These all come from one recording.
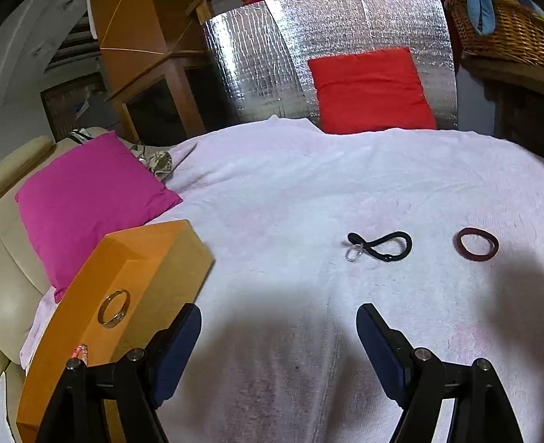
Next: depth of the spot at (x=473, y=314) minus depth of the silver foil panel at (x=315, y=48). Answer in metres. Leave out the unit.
-0.63
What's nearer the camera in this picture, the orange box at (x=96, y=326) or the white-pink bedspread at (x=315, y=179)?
orange box
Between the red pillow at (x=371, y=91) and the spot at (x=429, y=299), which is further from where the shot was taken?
red pillow at (x=371, y=91)
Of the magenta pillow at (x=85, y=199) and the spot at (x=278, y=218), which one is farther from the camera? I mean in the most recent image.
magenta pillow at (x=85, y=199)
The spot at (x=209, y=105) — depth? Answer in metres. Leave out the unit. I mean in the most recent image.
0.93
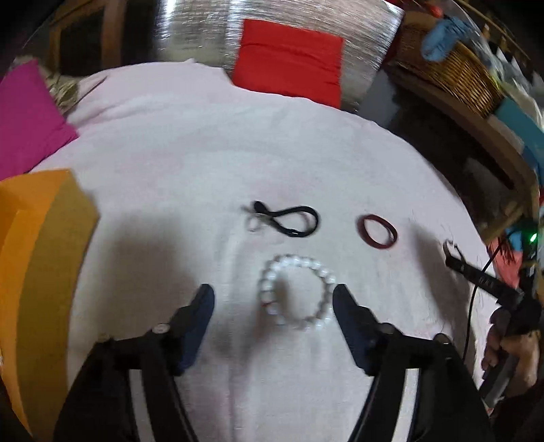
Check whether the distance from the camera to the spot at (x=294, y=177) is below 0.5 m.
Yep
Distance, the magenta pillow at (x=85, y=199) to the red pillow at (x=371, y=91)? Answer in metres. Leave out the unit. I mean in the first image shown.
0.89
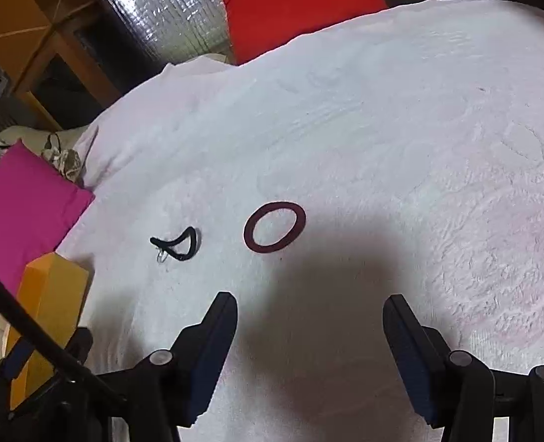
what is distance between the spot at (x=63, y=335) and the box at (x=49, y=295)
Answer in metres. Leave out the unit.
0.05
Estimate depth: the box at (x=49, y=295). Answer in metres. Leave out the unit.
0.31
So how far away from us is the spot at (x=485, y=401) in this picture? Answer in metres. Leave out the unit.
0.05
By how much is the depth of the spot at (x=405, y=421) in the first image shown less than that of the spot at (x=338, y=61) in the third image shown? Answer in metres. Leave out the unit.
0.36
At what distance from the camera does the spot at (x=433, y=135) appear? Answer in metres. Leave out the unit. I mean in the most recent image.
0.23
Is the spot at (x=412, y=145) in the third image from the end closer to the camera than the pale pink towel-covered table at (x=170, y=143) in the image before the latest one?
Nope
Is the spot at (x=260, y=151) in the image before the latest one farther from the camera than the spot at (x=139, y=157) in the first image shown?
Nope
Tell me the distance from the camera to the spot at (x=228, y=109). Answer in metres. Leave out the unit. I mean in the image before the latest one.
0.36
